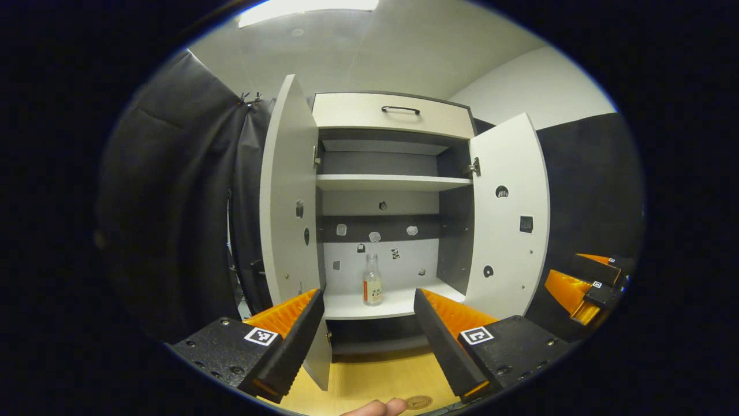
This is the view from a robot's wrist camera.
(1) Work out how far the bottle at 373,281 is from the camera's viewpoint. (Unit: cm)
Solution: 51.4 centimeters.
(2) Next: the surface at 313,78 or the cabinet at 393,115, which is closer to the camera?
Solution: The cabinet at 393,115.
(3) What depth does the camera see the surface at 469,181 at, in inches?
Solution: 19.7 inches.
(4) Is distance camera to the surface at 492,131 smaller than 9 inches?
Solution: Nope.
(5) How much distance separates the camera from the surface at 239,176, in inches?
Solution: 26.6 inches.
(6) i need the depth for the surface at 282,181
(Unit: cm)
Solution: 21.6 centimeters.
